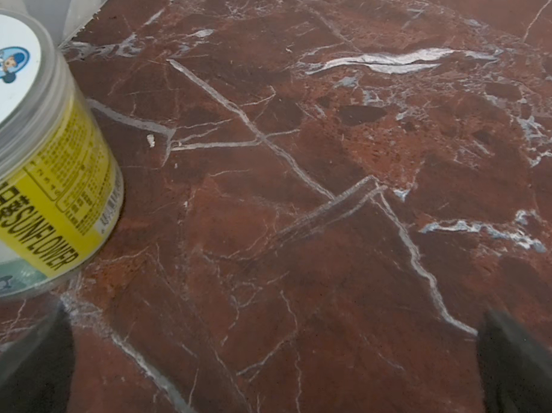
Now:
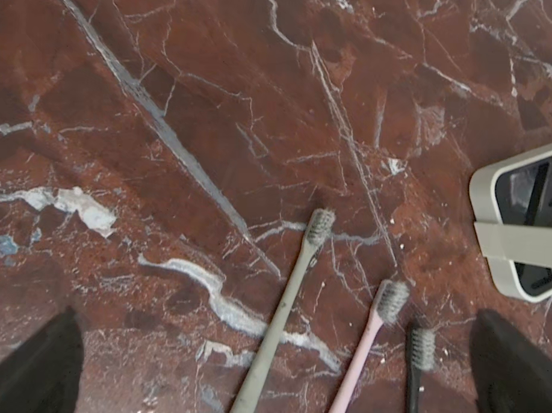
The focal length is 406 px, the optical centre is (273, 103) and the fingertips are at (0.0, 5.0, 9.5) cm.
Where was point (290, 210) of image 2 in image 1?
out of view
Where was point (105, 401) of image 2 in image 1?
out of view
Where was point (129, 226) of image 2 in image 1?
out of view
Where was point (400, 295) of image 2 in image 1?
out of view
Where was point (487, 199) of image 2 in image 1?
out of view
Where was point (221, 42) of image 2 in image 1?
[378, 370]
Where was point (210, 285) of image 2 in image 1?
out of view
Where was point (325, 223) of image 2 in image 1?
out of view
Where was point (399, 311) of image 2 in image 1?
out of view
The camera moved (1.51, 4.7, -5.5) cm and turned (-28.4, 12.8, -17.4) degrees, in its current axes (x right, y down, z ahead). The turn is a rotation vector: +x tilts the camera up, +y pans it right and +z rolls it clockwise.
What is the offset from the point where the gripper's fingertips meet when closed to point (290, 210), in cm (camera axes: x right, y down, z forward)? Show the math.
In image 1: out of view, so can't triangulate
Depth ~ 23.7 cm
Right of the camera ~ 1.0 cm
Down from the camera ~ 5.9 cm
Offset = (right, down, depth) - fingertips = (1.0, 5.9, 23.7) - (0.0, 5.0, 9.5) = (1.0, 0.9, 14.2) cm
Would the fingertips close on that exact spot? no
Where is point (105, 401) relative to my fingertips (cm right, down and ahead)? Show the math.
In image 1: out of view, so can't triangulate
Depth ~ 19.3 cm
Right of the camera ~ -8.0 cm
Down from the camera ~ 13.3 cm
Offset = (right, down, depth) - fingertips = (-8.0, 13.3, 19.3) - (0.0, 5.0, 9.5) = (-8.0, 8.3, 9.8) cm
Would the fingertips close on that exact spot? no
